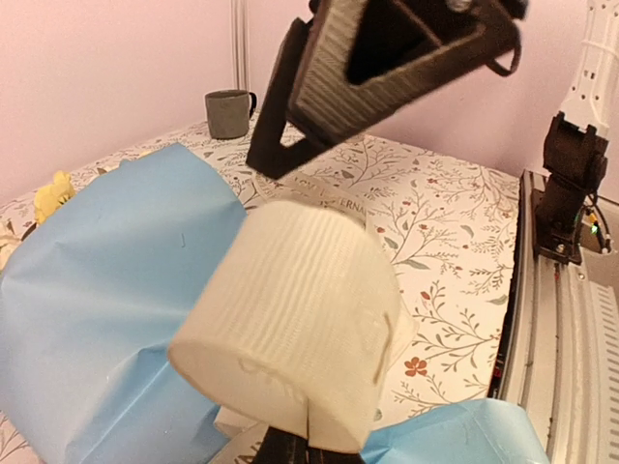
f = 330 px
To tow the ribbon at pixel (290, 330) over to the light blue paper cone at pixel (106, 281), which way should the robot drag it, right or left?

left

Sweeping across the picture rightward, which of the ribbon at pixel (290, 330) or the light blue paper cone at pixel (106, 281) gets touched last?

the ribbon

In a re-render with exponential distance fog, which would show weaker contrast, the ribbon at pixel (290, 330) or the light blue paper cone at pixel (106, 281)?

the light blue paper cone

